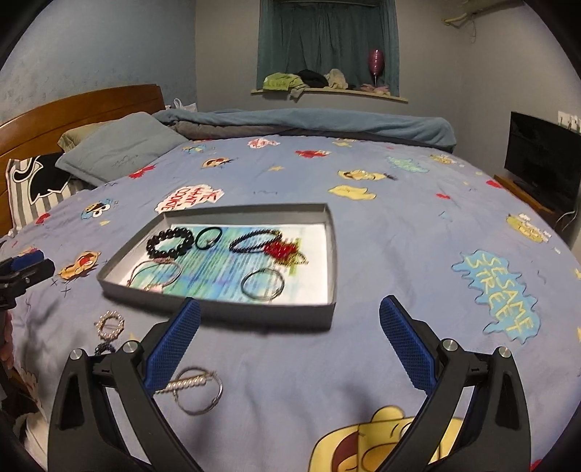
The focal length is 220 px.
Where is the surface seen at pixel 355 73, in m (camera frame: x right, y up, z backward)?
(0.828, 2.025, -2.115)

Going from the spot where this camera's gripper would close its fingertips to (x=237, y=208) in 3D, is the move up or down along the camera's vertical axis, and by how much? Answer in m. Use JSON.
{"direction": "up", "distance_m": 0.083}

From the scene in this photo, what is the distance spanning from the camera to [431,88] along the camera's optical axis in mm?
1550

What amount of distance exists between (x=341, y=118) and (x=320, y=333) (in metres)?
1.149

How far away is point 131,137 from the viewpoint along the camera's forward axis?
82.6 centimetres

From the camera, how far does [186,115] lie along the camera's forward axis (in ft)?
3.757

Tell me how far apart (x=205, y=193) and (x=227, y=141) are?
62.5 cm

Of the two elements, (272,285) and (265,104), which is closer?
(272,285)

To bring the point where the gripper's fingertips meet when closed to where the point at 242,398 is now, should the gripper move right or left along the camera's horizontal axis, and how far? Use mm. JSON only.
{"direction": "left", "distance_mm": 36}

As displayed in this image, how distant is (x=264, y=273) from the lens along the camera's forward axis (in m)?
0.257

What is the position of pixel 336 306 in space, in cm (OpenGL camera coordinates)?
(4.7, -6.7, -20.5)

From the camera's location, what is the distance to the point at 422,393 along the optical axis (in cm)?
11.6

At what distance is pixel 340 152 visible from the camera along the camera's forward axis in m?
0.778

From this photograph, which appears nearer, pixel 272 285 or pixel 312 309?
pixel 312 309

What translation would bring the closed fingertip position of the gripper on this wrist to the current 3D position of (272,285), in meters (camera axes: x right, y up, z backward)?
(-0.018, -0.015, -0.109)

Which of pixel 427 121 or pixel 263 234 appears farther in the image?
pixel 427 121

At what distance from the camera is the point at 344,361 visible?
6.06 inches

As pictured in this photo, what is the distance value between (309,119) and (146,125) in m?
0.917

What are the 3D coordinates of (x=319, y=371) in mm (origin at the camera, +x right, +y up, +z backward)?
(24, -103, -150)

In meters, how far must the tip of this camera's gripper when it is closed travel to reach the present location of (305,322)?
0.062

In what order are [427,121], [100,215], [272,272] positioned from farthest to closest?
[427,121] > [100,215] > [272,272]

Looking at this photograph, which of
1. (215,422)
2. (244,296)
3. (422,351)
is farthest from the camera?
(244,296)

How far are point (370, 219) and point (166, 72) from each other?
2210 millimetres

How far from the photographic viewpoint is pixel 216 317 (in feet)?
0.626

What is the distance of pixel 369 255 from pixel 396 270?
4.2cm

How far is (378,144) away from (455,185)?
1.797 feet

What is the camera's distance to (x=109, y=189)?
55.5cm
